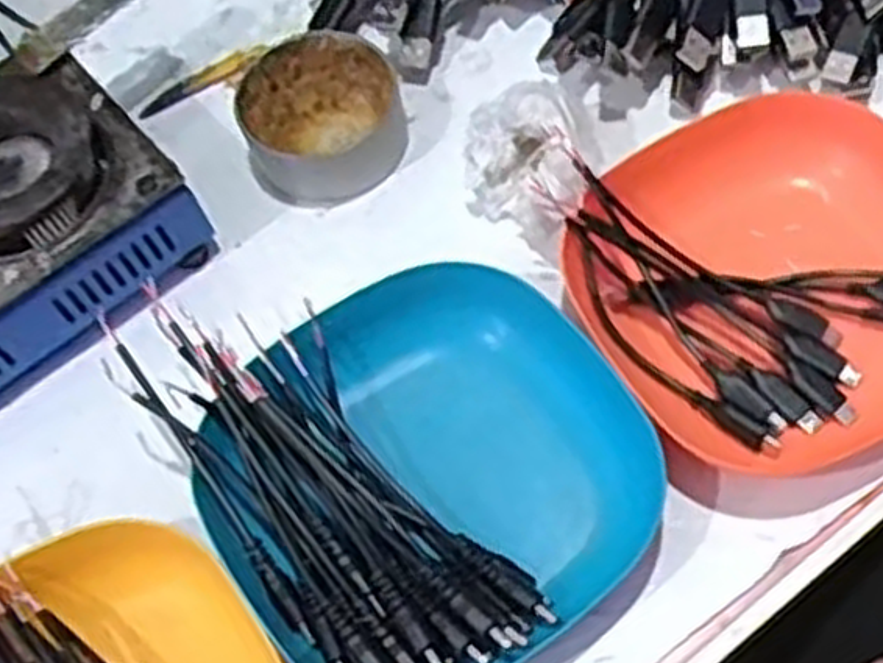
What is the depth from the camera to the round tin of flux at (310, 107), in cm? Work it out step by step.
Edges: (320, 30), (320, 206)
True size parallel to the image plane ≈ 7.1 cm
Apparent size = 206 - 30 = 176 px
Focal length ≈ 1130 px
Depth = focal length · true size / apparent size = 1130 · 7.1 / 176 = 45.6 cm
